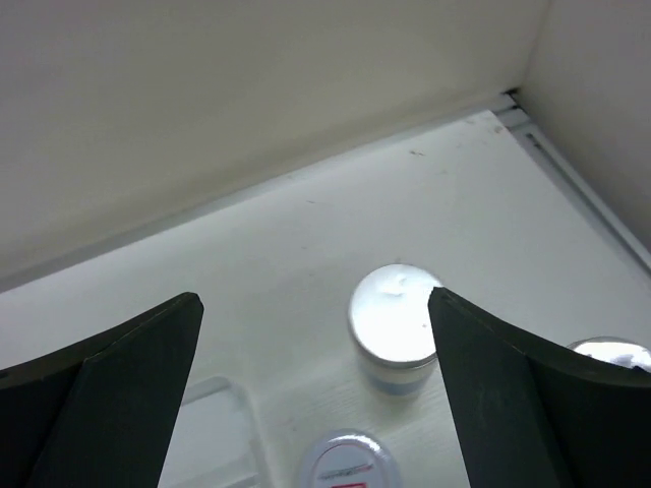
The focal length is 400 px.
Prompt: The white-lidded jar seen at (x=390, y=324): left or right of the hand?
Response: For the white-lidded jar seen at (x=390, y=324), it's right.

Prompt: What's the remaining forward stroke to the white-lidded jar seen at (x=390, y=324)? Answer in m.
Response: 0.025m.

